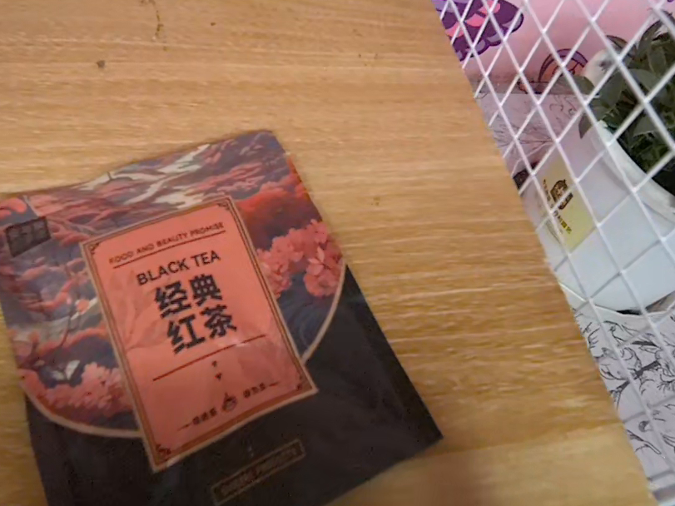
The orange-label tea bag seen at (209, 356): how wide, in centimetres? 3.5 centimetres
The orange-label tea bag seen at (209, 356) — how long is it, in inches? 2.0 inches
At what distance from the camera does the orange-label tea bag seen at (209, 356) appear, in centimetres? 12.1 centimetres
